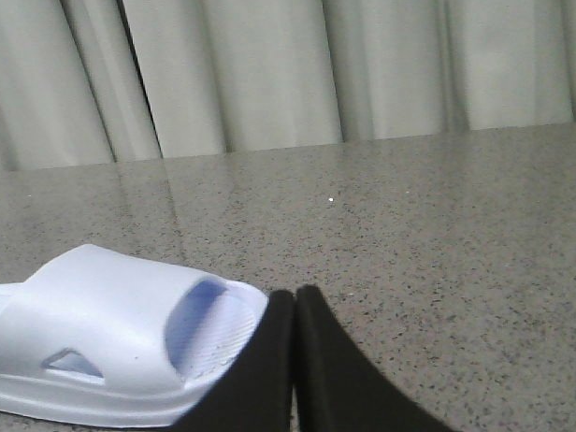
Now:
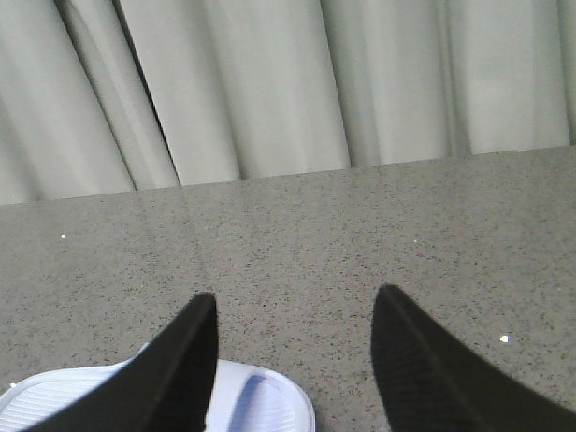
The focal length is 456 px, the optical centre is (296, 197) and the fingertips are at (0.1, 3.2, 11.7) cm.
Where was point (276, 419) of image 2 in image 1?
[234, 325]
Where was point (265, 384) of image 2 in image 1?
[225, 296]
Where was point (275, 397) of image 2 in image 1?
[236, 306]
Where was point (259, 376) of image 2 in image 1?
[218, 286]
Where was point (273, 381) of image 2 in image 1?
[235, 292]
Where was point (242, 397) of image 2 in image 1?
[191, 299]
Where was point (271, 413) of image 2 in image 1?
[229, 321]
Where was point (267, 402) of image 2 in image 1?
[226, 312]
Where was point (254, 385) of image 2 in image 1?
[214, 298]
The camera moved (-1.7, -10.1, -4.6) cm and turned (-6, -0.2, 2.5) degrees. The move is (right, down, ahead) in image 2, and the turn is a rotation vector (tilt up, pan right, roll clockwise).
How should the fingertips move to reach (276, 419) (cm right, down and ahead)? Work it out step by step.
Same point in image 1: (234, 325)
Lens distortion: small
Without the rotation = (234, 325) rotated by (6, 0.2, -2.5) degrees = (242, 277)
Shift in y = 277 - 419 = -142 px
Pixels from centre = 277 - 197 = 80 px
Depth = (focal length · move down - pixels from centre · move ahead) / shift = (456 · (-10.1) - 80 · (-4.6)) / (-142) = (-4605.6 - (-368)) / (-142) = -4237.6 / (-142) = 29.8 cm
Right of the camera ≈ -1.3 cm
Down from the camera ≈ 14.4 cm
From the fingertips = (right, down, depth) - fingertips = (-1.3, 14.4, 29.8) - (0.1, 3.2, 11.7) = (-1.4, 11.2, 18.1) cm
Between the fingers? no
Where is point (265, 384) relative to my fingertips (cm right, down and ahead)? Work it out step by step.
Same point in image 1: (225, 296)
Lens distortion: small
Without the rotation = (225, 296) rotated by (6, 0.2, -2.5) degrees = (231, 250)
Shift in y = 250 - 384 = -134 px
Pixels from centre = 250 - 197 = 53 px
Depth = (focal length · move down - pixels from centre · move ahead) / shift = (456 · (-10.1) - 53 · (-4.6)) / (-134) = (-4605.6 - (-243.8)) / (-134) = -4361.8 / (-134) = 32.6 cm
Right of the camera ≈ -2.2 cm
Down from the camera ≈ 13.2 cm
From the fingertips = (right, down, depth) - fingertips = (-2.2, 13.2, 32.6) - (0.1, 3.2, 11.7) = (-2.3, 10.0, 20.9) cm
Between the fingers? no
